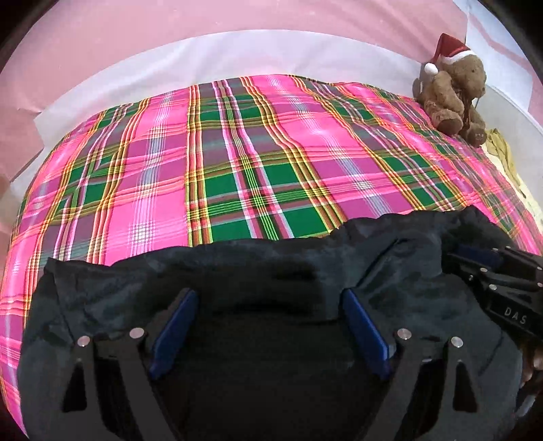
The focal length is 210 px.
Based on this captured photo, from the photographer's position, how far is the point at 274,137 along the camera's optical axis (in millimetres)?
299

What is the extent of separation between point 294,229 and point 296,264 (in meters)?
0.091

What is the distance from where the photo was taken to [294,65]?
0.461m

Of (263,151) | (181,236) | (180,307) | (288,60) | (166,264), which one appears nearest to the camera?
(180,307)

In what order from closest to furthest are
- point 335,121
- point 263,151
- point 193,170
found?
point 193,170 < point 263,151 < point 335,121

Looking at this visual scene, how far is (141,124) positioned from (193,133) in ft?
0.434

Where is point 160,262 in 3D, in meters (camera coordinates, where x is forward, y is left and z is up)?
(0.116, 0.066, -0.018)

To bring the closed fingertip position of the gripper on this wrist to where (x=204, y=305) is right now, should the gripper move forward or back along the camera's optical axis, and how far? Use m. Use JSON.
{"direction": "back", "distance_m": 0.021}

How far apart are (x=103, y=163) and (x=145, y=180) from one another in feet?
0.390

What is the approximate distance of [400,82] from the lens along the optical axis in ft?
1.700

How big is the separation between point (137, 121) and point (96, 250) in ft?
0.966

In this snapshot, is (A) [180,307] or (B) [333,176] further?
(B) [333,176]

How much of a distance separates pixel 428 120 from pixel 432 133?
110mm

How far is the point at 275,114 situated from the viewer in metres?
0.342

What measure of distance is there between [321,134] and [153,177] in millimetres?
268

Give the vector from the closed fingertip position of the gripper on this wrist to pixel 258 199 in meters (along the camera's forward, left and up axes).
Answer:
(0.093, 0.010, 0.071)

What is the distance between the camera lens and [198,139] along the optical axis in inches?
11.53

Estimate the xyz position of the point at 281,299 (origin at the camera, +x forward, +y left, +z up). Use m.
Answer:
(0.110, -0.007, -0.036)

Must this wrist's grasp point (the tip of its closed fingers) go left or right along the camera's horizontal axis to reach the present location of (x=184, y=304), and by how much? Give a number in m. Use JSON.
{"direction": "left", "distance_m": 0.040}

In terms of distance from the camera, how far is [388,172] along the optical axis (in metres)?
0.271

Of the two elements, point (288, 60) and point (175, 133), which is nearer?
point (175, 133)

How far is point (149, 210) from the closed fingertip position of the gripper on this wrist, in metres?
0.169

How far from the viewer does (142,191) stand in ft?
0.745

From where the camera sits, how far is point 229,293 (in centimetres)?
11.0

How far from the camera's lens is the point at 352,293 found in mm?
99

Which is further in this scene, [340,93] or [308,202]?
[340,93]

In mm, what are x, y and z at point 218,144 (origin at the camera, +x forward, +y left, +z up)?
(286, 75, 132)
